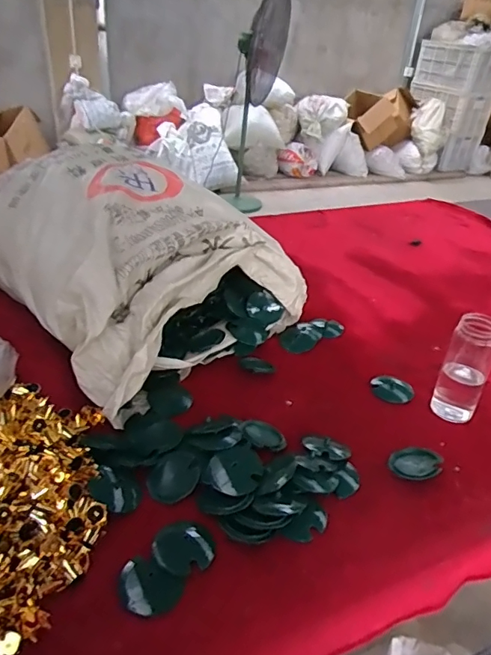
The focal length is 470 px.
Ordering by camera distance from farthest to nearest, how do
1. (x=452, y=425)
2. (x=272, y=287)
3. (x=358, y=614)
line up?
(x=272, y=287) → (x=452, y=425) → (x=358, y=614)

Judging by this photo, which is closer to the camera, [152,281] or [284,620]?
[284,620]

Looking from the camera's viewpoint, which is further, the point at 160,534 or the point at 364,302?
the point at 364,302

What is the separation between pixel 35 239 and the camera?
2.812ft

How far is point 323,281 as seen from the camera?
1.14 meters

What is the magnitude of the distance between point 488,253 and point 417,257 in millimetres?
236

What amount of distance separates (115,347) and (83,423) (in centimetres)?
12.9

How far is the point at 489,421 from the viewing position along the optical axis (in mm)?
801

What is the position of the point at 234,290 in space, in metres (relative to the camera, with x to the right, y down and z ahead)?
(-0.023, -0.080, 0.987)

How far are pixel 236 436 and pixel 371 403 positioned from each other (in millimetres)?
277

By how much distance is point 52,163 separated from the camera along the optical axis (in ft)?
3.21

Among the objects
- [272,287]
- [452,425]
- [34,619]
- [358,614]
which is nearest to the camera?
[34,619]

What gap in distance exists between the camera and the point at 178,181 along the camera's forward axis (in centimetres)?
101.0

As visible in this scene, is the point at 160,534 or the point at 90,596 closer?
the point at 90,596

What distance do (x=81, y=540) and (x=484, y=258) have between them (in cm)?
134.0

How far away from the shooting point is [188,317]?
0.97 metres

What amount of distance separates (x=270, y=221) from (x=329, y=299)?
484mm

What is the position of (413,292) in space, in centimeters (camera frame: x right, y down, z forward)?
(44.6, -9.5, 125.6)

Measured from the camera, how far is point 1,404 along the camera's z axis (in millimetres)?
717

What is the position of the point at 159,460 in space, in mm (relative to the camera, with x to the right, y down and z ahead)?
(-127, 195, 691)

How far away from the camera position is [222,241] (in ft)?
3.11

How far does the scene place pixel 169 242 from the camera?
84.1 cm

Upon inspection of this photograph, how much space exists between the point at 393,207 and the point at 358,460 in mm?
1328
